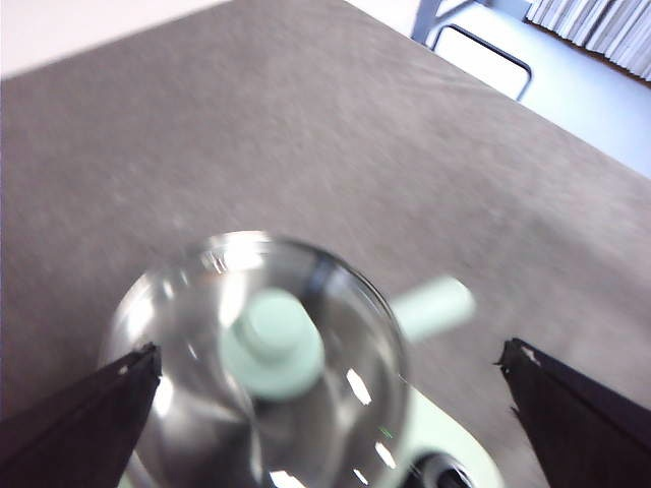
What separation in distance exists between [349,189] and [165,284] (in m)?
0.326

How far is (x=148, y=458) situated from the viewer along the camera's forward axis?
0.677 ft

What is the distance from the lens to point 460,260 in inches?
20.25

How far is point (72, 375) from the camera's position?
1.149 ft

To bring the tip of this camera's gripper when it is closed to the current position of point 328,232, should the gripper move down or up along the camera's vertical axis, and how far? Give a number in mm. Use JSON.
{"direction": "up", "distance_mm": 43}

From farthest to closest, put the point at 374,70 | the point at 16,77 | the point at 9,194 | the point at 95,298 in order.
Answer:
the point at 374,70, the point at 16,77, the point at 9,194, the point at 95,298

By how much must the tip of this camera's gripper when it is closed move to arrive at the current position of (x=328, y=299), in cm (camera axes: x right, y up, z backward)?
(-0.4, -0.2, -14.5)

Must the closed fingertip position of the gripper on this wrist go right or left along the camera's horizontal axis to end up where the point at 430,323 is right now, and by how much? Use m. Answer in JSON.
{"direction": "right", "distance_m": 0.067}

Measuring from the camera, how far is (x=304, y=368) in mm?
222

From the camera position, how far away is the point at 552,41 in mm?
2890

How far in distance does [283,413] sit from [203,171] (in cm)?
34.6

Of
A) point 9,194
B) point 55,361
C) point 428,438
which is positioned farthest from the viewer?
point 9,194

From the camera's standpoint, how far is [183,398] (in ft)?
0.728

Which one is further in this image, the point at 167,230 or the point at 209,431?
the point at 167,230

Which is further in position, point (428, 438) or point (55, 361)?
point (55, 361)

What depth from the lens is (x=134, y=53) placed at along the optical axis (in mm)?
601

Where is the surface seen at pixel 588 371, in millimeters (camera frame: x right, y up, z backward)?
(252, -126, -460)

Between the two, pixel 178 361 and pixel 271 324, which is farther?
pixel 178 361

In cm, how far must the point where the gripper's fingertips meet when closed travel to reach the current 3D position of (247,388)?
11.2

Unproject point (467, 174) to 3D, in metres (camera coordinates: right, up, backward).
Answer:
(0.177, 0.092, -0.610)

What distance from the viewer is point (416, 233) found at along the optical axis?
52.5 cm

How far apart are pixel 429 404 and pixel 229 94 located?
0.453 meters

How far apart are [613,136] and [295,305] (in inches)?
102.55

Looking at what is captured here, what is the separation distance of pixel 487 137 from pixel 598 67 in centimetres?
269.3

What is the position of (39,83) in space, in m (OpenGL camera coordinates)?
(-0.336, 0.184, -0.529)

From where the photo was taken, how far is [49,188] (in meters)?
0.447

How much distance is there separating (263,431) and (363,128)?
0.474m
